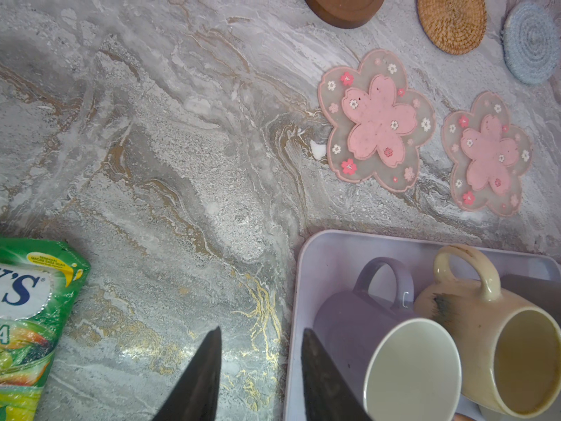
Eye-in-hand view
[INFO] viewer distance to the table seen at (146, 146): 0.20 metres
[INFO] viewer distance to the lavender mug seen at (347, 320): 0.21 metres
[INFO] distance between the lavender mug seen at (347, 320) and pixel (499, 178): 0.29 metres
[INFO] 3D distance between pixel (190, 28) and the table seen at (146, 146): 0.12 metres
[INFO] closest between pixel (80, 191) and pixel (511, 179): pixel (80, 191)
